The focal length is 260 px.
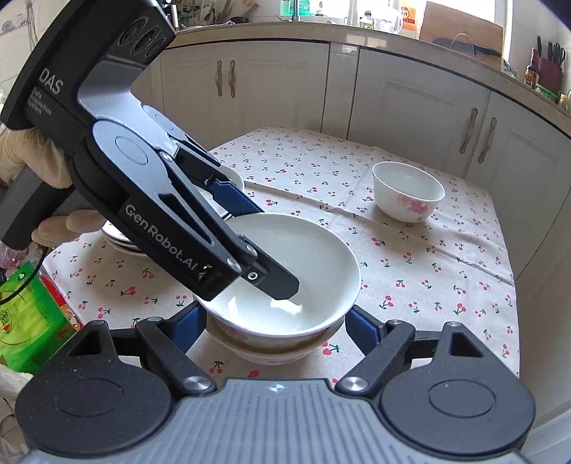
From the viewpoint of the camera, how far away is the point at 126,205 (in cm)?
7.5

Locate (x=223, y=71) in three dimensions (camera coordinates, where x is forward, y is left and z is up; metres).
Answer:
(0.785, 0.187, 0.613)

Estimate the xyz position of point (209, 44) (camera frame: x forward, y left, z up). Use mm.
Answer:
(730, 242, 718)

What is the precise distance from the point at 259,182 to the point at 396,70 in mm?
529

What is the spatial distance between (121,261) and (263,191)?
0.711 feet

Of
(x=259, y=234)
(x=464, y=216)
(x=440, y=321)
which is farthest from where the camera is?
(x=464, y=216)

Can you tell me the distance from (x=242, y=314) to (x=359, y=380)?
117 mm

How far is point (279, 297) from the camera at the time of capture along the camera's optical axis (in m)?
0.146

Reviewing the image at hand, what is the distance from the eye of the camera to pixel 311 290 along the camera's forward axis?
0.178 m

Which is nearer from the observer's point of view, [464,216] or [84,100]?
[84,100]

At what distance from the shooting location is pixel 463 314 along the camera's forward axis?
0.715 ft

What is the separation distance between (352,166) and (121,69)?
1.394 feet

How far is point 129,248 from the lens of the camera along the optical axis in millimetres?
232

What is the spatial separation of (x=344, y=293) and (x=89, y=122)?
154 mm

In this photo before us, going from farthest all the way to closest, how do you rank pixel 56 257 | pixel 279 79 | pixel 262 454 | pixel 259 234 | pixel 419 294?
pixel 279 79
pixel 56 257
pixel 419 294
pixel 259 234
pixel 262 454

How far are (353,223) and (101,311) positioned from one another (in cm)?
30.4

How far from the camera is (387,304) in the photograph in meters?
0.233

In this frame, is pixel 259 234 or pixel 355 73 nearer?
pixel 259 234

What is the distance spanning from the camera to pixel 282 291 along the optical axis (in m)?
0.145

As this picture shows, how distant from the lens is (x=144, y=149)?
95 mm

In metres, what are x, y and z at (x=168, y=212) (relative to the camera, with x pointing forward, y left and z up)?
(0.081, 0.035, 0.010)

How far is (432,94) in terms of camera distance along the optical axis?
0.535 metres
